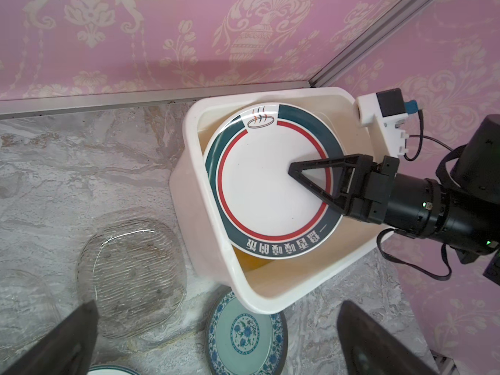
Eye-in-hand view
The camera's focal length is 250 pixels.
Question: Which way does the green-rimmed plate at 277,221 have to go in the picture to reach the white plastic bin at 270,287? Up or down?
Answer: down

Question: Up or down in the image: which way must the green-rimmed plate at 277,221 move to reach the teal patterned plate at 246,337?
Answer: down

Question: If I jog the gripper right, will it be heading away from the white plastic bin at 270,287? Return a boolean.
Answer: False

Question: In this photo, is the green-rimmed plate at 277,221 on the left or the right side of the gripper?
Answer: right

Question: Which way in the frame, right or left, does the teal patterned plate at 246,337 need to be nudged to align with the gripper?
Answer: left

